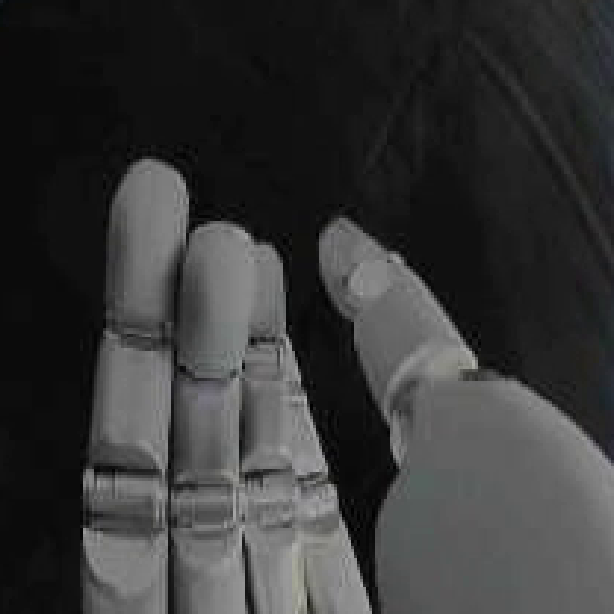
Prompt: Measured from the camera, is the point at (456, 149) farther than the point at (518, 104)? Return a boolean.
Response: False

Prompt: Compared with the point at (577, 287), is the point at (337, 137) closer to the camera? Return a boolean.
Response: True

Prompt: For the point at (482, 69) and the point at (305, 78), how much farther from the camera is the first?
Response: The camera's distance to the point at (482, 69) is greater than its distance to the point at (305, 78) by 22.1 cm.

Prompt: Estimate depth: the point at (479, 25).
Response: The point at (479, 25) has a depth from the camera of 87.6 cm.

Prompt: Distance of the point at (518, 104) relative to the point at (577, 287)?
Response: Taking depth into account, the point at (577, 287) and the point at (518, 104) are 44.1 cm apart.

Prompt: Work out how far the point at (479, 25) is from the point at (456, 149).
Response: distance from the point at (479, 25) to the point at (456, 149) is roughly 34.0 cm

